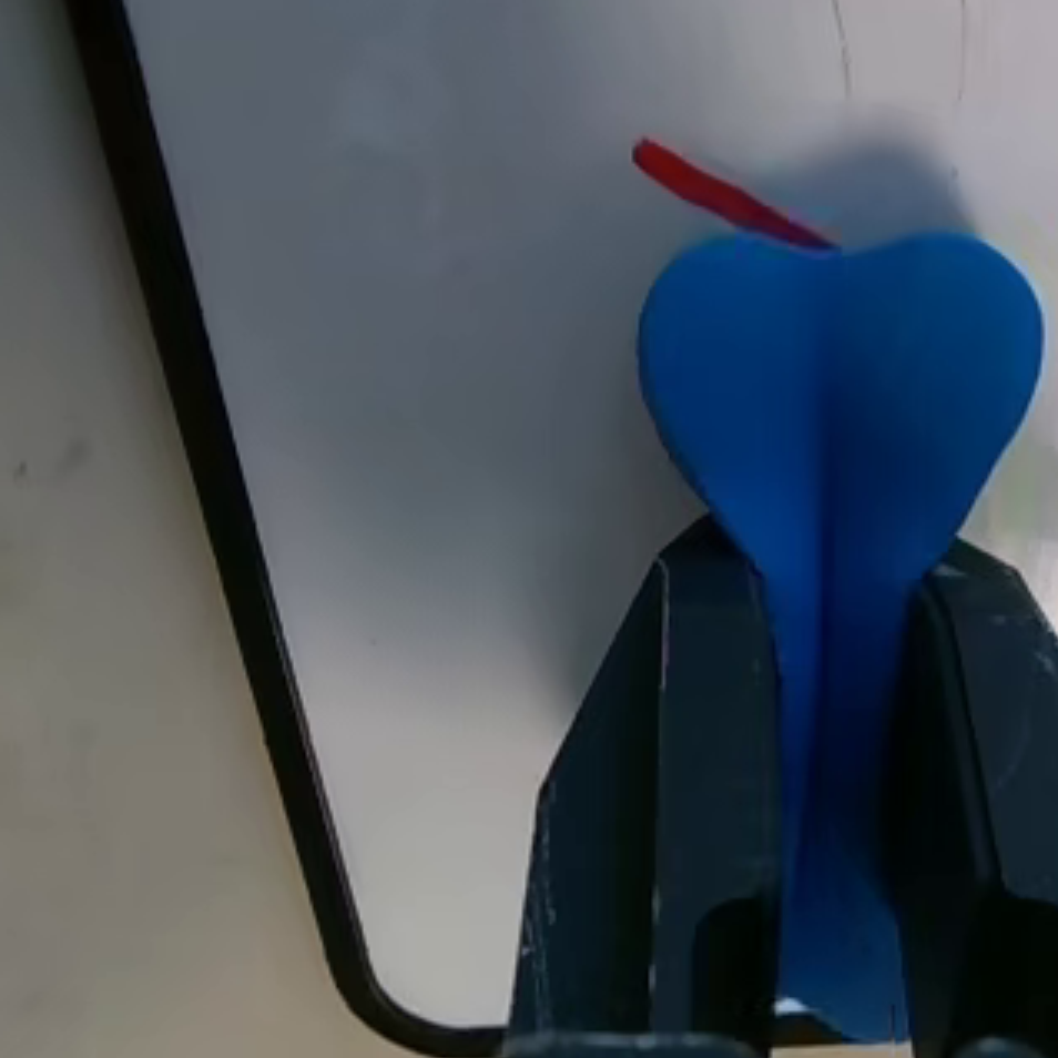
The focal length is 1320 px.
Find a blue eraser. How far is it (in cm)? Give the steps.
Position in the image: (836, 390)
Endpoints: (831, 1019), (843, 250)
Span in pixels = √((843 − 831)² + (1019 − 250)²) = 769 px
Physical span ≈ 6.6 cm
Distance = focal length × physical span / span in pixels = 1320 × 6.6 / 769 = 11.3 cm
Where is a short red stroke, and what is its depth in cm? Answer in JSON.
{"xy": [720, 194], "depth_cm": 12.1}
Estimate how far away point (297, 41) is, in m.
0.114
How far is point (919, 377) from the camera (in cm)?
10.7
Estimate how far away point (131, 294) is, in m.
0.124
